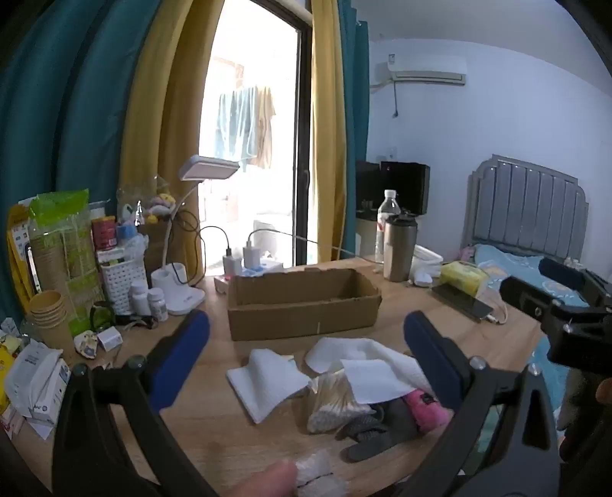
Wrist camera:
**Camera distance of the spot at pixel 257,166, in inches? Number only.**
68.5

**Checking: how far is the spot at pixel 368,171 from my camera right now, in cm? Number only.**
181.2

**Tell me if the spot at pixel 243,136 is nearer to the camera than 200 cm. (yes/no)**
yes

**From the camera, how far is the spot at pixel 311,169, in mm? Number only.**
1334

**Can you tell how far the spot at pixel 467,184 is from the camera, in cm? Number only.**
175.6

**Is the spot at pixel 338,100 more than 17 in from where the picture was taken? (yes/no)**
yes

